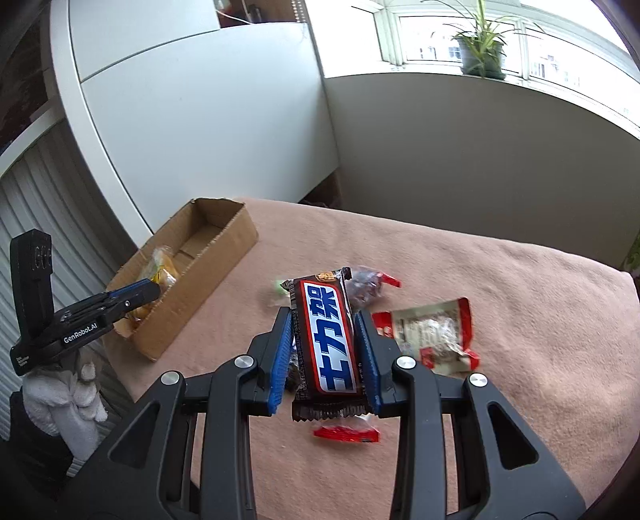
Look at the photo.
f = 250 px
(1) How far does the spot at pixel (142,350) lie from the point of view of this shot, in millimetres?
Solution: 233 millimetres
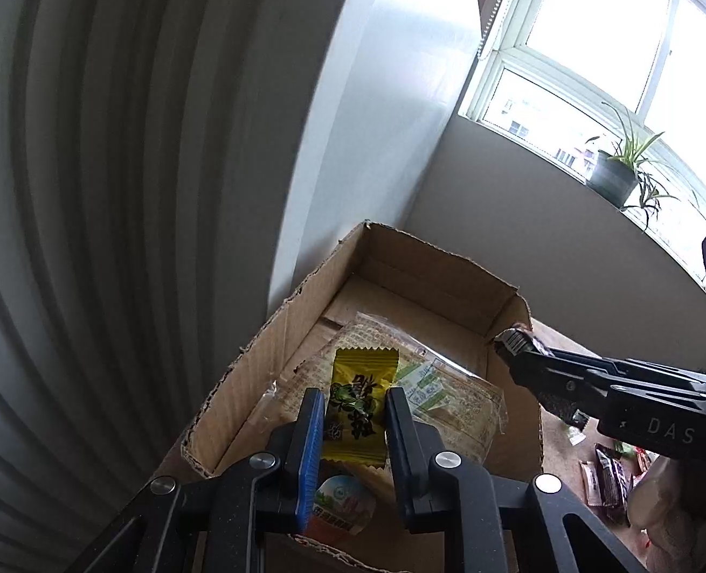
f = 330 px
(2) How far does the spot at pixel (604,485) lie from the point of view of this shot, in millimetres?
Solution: 197 millimetres
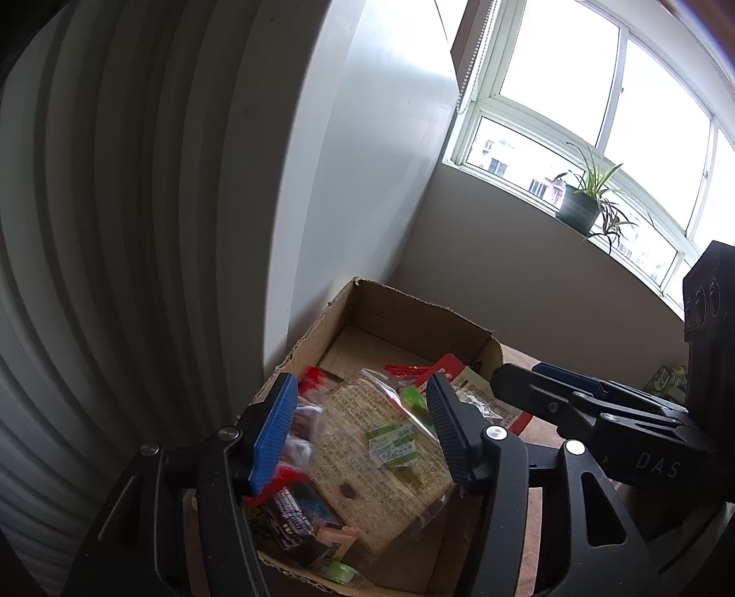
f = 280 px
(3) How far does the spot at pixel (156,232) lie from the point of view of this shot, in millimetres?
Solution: 159 millimetres
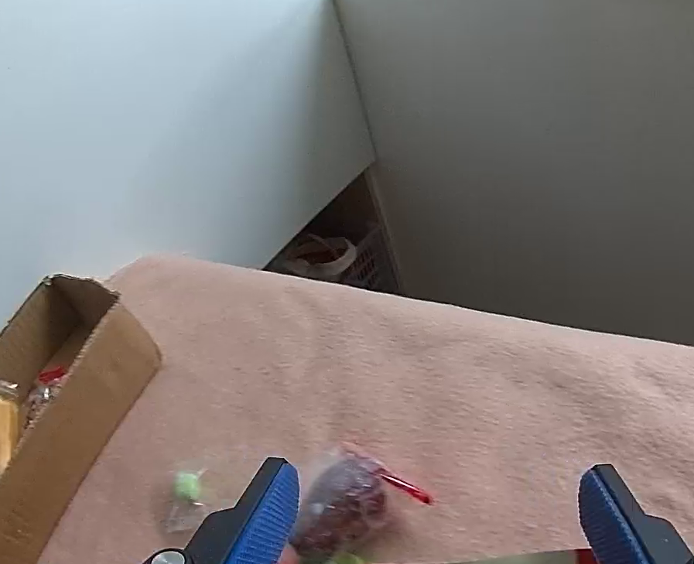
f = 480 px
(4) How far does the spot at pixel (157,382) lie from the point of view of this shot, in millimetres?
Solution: 319 millimetres
